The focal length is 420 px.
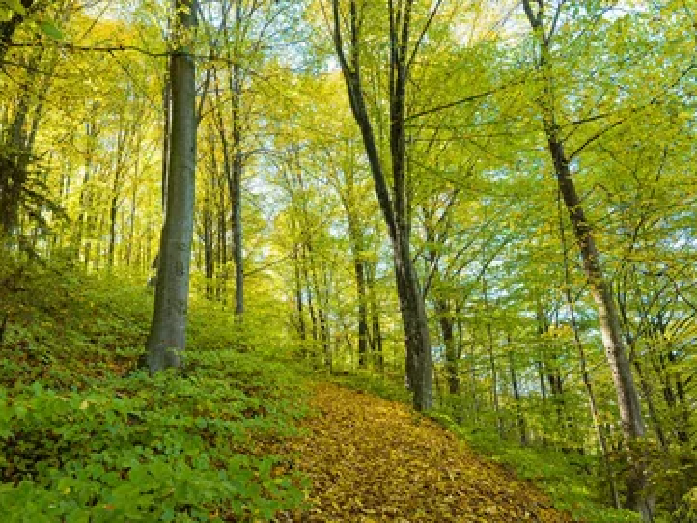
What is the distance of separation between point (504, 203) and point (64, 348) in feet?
34.0

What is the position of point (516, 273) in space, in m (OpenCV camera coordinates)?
(4.59, 0.40, 12.75)

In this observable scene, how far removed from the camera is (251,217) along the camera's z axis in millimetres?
17426

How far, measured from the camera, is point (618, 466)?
302 inches

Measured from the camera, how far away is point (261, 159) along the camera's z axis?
15.8 meters

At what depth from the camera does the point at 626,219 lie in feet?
23.9

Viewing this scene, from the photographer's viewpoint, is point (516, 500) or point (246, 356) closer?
point (516, 500)

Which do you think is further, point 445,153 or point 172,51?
point 445,153

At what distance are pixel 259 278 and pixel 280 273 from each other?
3.89ft

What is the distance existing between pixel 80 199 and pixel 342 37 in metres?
11.6

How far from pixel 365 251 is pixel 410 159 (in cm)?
381

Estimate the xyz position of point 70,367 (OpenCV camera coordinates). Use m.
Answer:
(-3.42, 1.30, 4.68)

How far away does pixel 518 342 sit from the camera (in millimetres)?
12916

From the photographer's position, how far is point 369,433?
654cm

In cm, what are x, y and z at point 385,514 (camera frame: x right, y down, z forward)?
(32, 246, 400)

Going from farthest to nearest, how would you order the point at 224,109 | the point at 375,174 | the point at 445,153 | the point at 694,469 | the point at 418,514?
the point at 224,109 → the point at 445,153 → the point at 375,174 → the point at 694,469 → the point at 418,514

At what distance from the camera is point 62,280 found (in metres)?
6.78

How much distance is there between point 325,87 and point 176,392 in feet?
37.5

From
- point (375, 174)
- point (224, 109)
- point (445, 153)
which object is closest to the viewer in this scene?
point (375, 174)

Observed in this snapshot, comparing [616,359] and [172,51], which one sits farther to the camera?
[616,359]

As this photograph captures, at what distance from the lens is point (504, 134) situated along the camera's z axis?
8.35 metres

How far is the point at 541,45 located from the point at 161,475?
9241 millimetres

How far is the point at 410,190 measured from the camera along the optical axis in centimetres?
1106
